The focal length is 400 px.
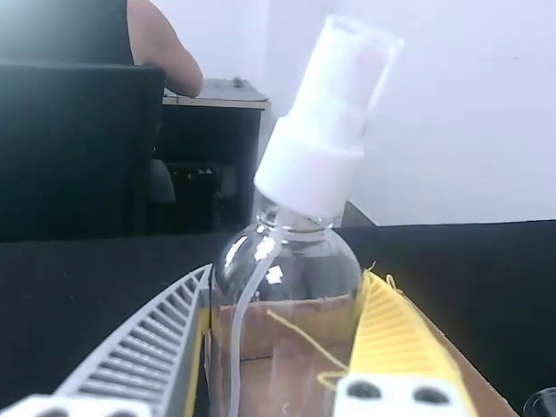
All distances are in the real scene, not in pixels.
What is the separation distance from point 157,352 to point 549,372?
38.1 centimetres

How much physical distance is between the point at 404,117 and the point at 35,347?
1.045 m

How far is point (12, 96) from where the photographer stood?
61.0cm

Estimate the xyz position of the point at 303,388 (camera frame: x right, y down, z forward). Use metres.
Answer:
(0.007, 0.047, 0.108)

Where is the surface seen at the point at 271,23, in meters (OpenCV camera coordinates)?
(-0.028, -0.760, 1.657)

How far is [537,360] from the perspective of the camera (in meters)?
0.364

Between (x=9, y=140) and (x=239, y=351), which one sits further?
(x=9, y=140)

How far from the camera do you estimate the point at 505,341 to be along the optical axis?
383mm

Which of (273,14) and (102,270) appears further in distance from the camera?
(273,14)

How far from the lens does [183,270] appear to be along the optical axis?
430 mm

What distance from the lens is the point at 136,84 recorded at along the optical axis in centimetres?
65.7

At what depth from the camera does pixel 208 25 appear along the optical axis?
177.9cm

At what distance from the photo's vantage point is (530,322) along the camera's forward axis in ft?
1.370

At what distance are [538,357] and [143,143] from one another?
24.75 inches

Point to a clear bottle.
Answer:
(287, 265)

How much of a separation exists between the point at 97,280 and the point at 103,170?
35.5 cm

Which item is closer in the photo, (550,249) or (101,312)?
(101,312)

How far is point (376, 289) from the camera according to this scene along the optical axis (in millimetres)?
117
